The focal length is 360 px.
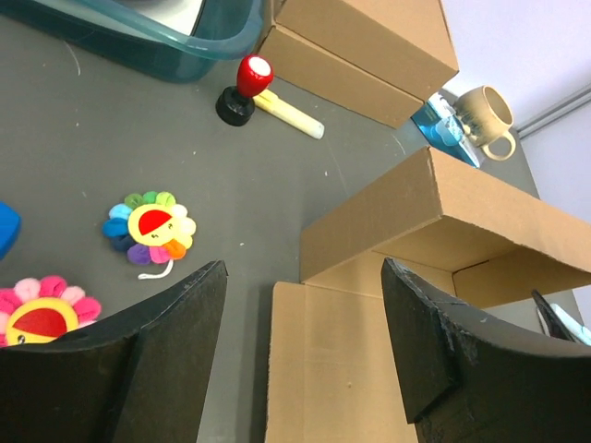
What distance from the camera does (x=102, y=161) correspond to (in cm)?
31.8

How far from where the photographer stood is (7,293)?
0.235 meters

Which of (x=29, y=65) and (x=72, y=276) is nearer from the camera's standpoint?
(x=72, y=276)

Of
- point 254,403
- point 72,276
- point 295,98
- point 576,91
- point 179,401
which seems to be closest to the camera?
point 179,401

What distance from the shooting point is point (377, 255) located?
45.4cm

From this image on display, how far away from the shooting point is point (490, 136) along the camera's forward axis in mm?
626

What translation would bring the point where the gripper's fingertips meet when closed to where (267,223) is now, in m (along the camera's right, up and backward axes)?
(-0.036, 0.017, -0.236)

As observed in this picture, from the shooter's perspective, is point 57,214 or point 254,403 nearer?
point 57,214

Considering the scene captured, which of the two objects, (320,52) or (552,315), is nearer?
(552,315)

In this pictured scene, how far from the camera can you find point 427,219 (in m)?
0.250

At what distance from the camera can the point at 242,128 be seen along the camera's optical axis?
417 millimetres

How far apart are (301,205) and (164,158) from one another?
0.157 m

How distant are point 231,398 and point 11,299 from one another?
0.580ft

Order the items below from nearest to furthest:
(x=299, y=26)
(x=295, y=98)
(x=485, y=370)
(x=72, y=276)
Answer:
1. (x=485, y=370)
2. (x=72, y=276)
3. (x=299, y=26)
4. (x=295, y=98)

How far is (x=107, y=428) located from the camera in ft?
0.221

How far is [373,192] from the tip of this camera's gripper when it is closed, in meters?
0.178

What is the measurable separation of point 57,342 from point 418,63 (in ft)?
1.695

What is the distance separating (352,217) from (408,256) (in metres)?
0.172

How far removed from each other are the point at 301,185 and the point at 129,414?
37.3 centimetres

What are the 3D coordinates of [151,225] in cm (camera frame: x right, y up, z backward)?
(-12.4, -0.3, -30.0)

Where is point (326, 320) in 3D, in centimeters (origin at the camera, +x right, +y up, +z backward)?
(2.8, -10.3, -37.8)

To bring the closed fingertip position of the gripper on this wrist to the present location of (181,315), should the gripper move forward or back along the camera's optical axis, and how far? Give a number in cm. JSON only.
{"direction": "back", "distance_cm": 5.1}

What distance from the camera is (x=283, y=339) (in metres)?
0.321

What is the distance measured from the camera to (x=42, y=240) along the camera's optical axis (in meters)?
0.272

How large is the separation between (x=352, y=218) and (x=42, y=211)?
0.830 ft

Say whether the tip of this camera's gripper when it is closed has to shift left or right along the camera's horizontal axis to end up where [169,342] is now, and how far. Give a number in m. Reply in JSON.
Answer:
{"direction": "left", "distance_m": 0.034}

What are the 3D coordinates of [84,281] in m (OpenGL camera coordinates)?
(-0.167, -0.046, -0.276)
